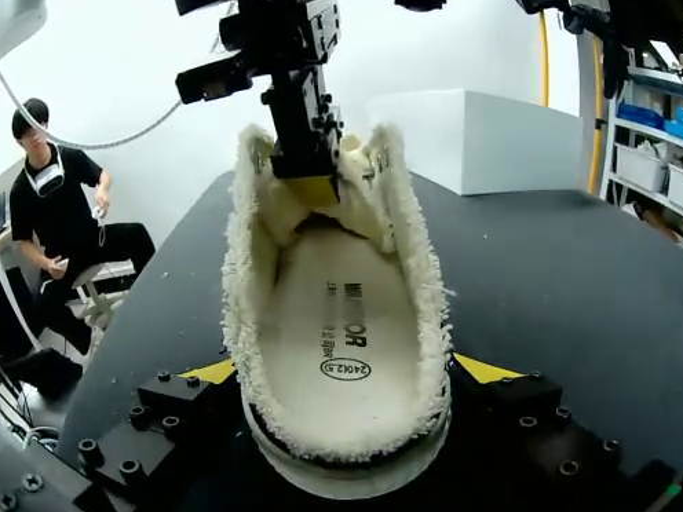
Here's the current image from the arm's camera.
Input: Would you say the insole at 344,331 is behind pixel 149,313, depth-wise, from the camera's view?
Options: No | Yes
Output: No
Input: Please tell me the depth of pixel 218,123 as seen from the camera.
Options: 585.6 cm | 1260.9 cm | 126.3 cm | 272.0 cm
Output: 126.3 cm
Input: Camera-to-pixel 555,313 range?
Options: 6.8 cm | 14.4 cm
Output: 14.4 cm
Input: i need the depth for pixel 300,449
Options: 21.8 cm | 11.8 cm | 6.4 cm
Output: 6.4 cm
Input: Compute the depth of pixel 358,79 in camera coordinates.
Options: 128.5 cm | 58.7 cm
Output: 128.5 cm
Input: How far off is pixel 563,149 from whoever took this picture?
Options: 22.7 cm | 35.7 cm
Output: 35.7 cm
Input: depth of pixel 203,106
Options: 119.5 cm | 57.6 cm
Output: 119.5 cm
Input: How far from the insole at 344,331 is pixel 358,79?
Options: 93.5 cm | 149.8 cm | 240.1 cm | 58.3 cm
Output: 149.8 cm
